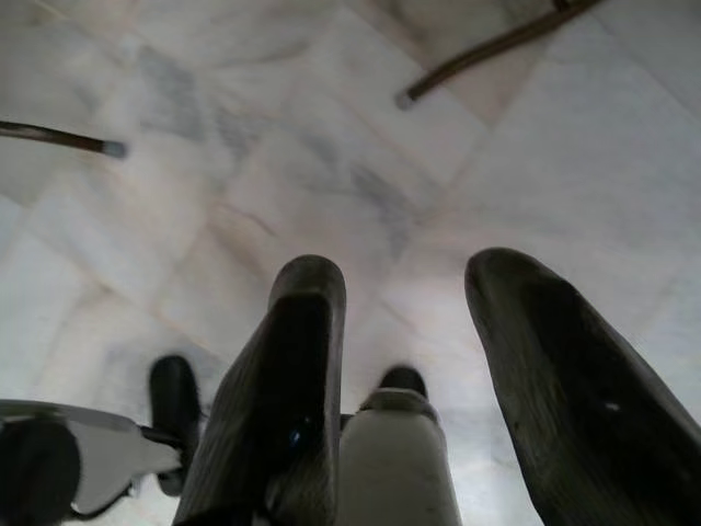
<question>How much distance separates the camera from the spot at pixel (x=101, y=155)?</question>
<answer>28.3 inches</answer>
<question>Verify: the spot at pixel (x=88, y=462) has smaller depth from the camera than the spot at pixel (x=675, y=133).</question>
<answer>yes</answer>
<question>need distance the spot at pixel (x=101, y=155) to the spot at pixel (x=659, y=342)</question>
<answer>34.9 inches</answer>
<question>Estimate the true distance between the spot at pixel (x=433, y=86) and the spot at pixel (x=390, y=284).</question>
<answer>12.1 inches</answer>
<question>What's the camera depth reading for the spot at pixel (x=659, y=342)?</question>
<answer>24.3 inches</answer>
